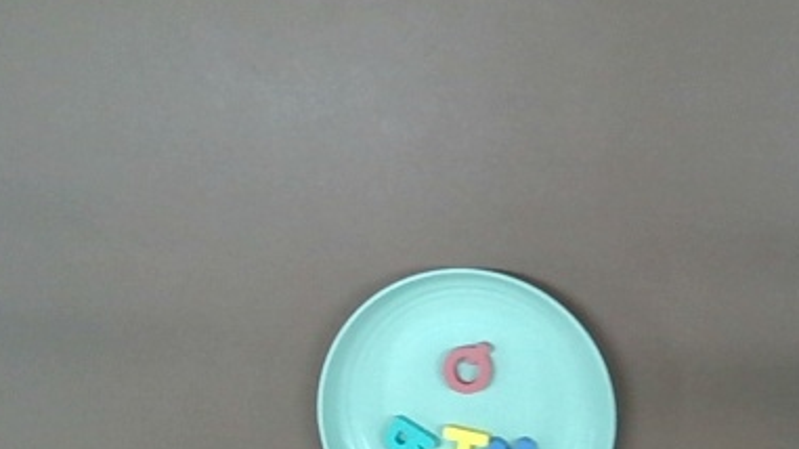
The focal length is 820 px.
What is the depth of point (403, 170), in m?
0.55
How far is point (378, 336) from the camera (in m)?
0.56
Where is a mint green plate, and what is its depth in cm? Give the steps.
Location: (550, 393)
Endpoints: (317, 413), (615, 413)
Apparent size = 615 − 317 = 298 px
Actual size ≈ 20.0 cm
Depth = focal length × actual size ÷ apparent size = 820 × 20.0 ÷ 298 = 55.0 cm
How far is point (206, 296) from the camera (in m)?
0.58
